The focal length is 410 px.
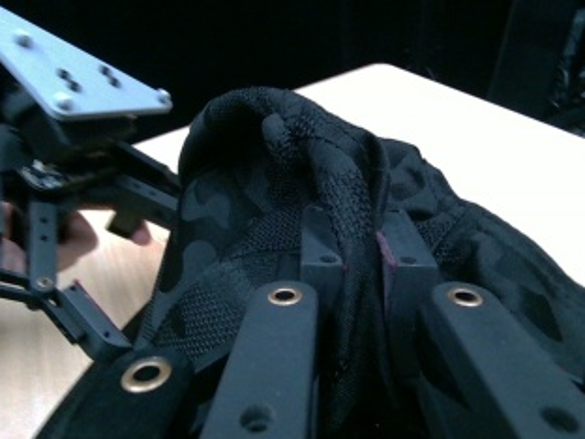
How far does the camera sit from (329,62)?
1.26 metres

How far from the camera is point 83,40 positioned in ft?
2.85

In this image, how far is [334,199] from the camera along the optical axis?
0.09 metres

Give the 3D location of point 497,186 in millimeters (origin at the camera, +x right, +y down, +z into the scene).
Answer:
(203, -32, 390)

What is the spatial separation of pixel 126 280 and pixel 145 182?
5.27 inches

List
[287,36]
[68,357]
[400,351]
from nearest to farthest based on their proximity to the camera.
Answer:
[400,351] < [68,357] < [287,36]

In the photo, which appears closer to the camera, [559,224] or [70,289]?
[70,289]

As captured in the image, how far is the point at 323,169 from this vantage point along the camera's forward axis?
95 millimetres

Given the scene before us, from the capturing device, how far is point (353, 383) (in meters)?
0.07

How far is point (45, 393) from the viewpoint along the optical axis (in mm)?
283

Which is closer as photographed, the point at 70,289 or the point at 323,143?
the point at 323,143

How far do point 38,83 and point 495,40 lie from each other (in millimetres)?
1435

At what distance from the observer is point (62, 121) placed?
0.18 metres

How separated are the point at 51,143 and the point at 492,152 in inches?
16.21

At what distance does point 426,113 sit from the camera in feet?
1.72

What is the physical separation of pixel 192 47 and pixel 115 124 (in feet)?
2.91

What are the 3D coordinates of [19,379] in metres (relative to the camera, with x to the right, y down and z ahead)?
(-0.189, 0.112, 0.294)

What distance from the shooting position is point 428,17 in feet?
4.19

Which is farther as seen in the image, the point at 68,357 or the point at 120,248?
the point at 120,248

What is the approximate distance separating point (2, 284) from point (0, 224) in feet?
0.09

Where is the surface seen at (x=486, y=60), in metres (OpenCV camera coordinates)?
(0.654, -0.533, 1.325)

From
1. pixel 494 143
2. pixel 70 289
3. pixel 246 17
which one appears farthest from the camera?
pixel 246 17
